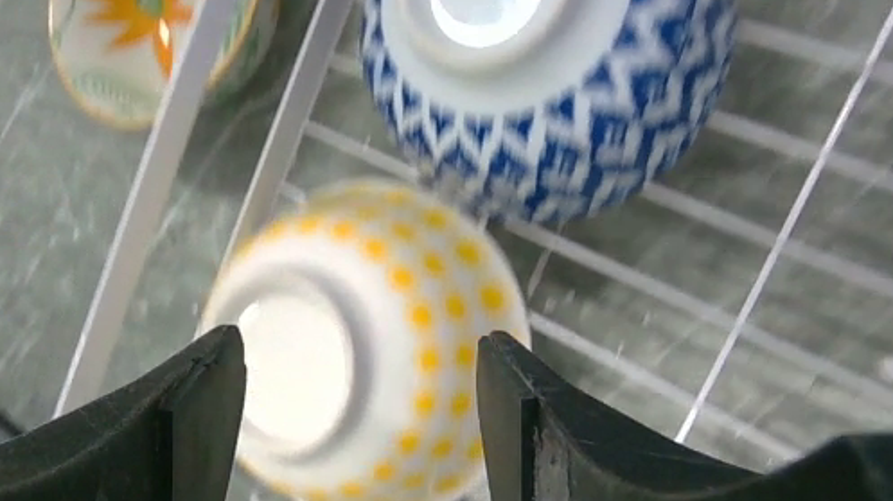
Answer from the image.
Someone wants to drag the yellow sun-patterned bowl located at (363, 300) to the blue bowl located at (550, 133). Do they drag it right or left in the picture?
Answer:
right
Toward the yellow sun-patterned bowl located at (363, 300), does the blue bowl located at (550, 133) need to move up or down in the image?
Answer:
down
